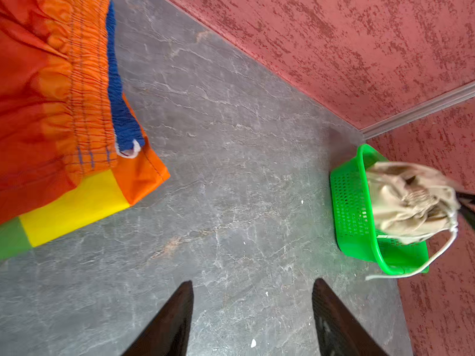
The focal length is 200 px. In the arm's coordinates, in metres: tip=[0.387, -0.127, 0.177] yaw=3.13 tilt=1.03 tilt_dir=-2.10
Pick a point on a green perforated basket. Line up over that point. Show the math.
Green perforated basket: at (360, 235)
Where the gripper would land: (150, 275)
Error right in the image ~ 0.369 m
Error up in the image ~ 0.057 m
Image right, in the arm's axes = (cos(yaw), sin(yaw)) = (cos(3.13), sin(3.13)) = (-1.000, 0.012)
Image up, in the arm's axes = (-sin(yaw), cos(yaw)) = (-0.012, -1.000)
Move = error right * image right + error up * image up = 0.369 * (-1.000, 0.012) + 0.057 * (-0.012, -1.000) = (-0.370, -0.053) m
Goal = tip + move = (0.387, -0.127) + (-0.370, -0.053) = (0.017, -0.180) m
Distance to move = sqrt((-0.370)**2 + (-0.053)**2) = 0.374 m
Already lined up (within 0.02 m)? 0.374 >= 0.02, so no
